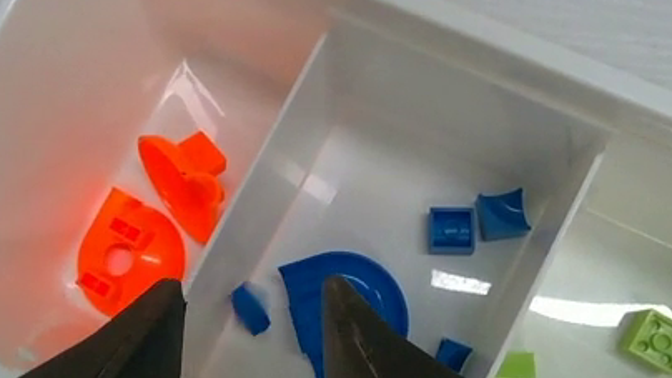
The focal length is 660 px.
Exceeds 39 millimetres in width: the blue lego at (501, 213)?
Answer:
no
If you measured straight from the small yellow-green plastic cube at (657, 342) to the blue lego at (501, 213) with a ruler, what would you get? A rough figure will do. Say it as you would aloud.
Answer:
sixty-five millimetres
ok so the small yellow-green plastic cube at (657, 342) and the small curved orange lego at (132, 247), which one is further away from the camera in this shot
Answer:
the small curved orange lego
